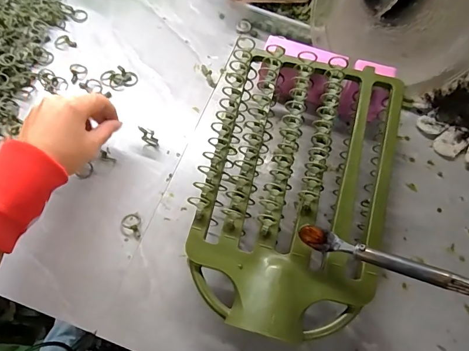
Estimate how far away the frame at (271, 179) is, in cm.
40.3
